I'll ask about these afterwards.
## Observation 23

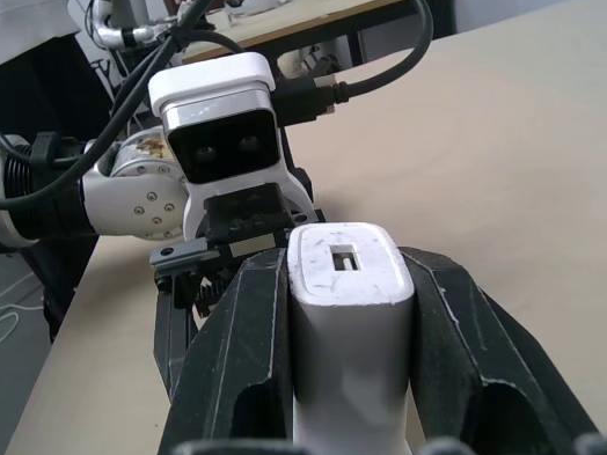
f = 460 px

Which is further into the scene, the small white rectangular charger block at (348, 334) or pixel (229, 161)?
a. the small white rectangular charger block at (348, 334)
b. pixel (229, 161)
b
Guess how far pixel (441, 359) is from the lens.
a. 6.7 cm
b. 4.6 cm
a
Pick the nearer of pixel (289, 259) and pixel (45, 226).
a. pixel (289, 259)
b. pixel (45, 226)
a
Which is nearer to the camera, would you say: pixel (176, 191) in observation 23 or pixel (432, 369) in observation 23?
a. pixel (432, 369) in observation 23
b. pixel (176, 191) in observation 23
a
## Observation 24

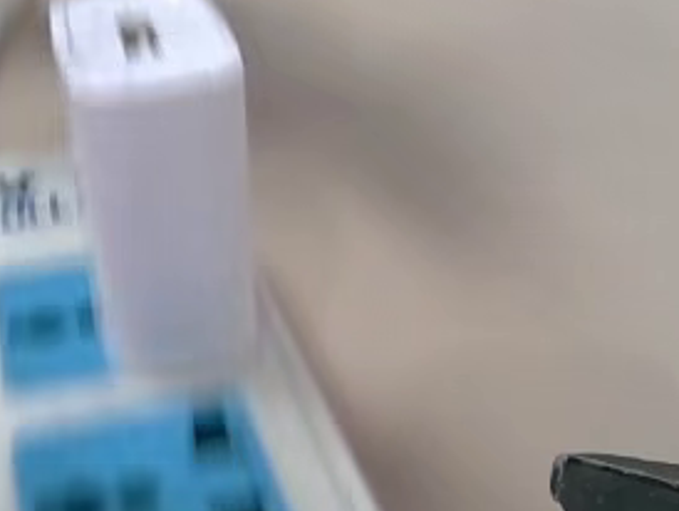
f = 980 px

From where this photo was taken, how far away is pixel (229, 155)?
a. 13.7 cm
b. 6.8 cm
a
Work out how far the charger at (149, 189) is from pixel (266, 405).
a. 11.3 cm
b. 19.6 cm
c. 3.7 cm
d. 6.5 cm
c
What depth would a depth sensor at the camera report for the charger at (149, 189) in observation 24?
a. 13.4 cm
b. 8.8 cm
a
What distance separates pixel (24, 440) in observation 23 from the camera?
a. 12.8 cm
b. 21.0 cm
b
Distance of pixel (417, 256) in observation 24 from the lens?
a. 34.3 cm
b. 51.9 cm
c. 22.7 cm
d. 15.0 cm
c
